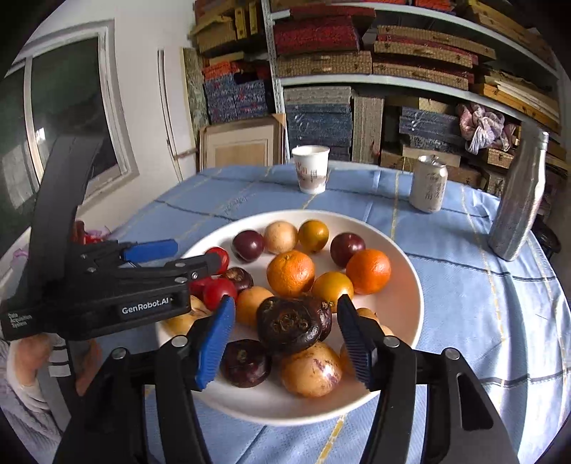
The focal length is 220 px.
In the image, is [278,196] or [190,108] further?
[190,108]

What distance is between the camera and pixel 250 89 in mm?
1172

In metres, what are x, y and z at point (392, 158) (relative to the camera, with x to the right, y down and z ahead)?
(0.580, -0.467, 1.049)

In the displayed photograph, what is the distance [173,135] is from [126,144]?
346 mm

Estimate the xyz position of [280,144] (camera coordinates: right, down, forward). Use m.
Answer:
(-0.039, -0.573, 1.180)

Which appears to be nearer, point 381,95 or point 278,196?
point 278,196

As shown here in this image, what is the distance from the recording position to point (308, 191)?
0.42 metres

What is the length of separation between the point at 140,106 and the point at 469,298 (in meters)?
1.61

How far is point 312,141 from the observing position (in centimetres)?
120.0

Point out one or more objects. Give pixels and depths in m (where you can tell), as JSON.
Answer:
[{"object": "silver bottle", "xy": [518, 200]}, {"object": "paper cup", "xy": [311, 169], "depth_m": 0.392}, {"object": "white plate", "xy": [410, 293], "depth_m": 0.174}, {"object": "dark wrinkled fruit", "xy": [290, 326], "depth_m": 0.134}, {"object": "drink can", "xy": [427, 187], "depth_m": 0.307}]

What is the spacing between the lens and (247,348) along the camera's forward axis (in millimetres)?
153

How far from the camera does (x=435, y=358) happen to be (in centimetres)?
6.3

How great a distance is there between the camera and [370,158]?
113.5cm

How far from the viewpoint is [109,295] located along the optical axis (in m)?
0.08

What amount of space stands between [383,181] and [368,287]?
33.1 centimetres

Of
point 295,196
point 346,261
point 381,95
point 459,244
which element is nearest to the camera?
point 346,261

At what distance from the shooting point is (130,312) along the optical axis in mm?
85
